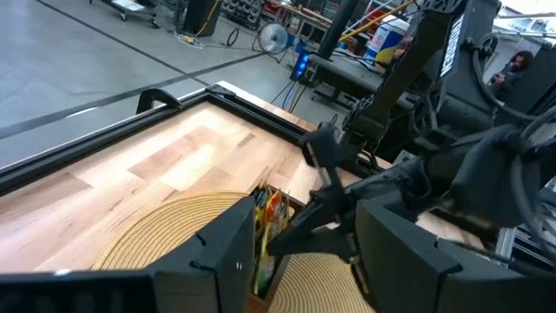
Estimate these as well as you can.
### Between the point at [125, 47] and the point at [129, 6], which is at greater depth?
The point at [129, 6] is the farther one.

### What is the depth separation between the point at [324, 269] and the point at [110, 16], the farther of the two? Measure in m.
That's about 3.21 meters.

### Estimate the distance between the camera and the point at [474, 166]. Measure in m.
Roughly 0.23 meters from the viewpoint.

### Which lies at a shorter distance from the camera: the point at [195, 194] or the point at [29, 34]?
The point at [195, 194] is closer.

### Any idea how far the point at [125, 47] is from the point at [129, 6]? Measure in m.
Estimated: 0.86 meters.

